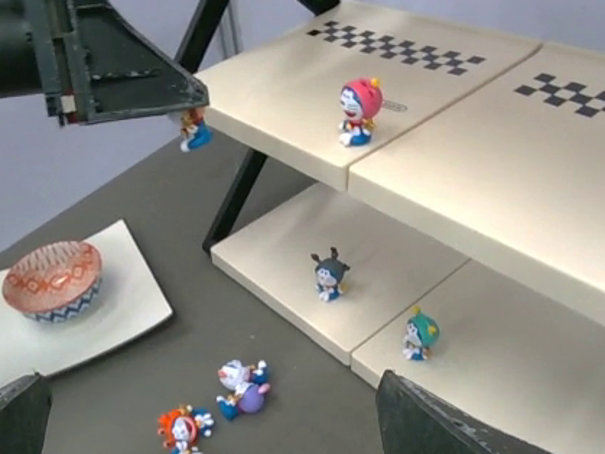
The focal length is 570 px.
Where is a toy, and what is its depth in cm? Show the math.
Location: (360, 99)
Endpoints: (361, 78), (361, 145)
Apparent size = 145 - 78 = 67 px
Real size ≈ 4.6 cm
Depth = focal length · real size / apparent size = 570 · 4.6 / 67 = 39.1 cm
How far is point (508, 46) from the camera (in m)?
0.483
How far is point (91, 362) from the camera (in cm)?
62.6
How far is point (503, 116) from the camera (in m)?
0.412
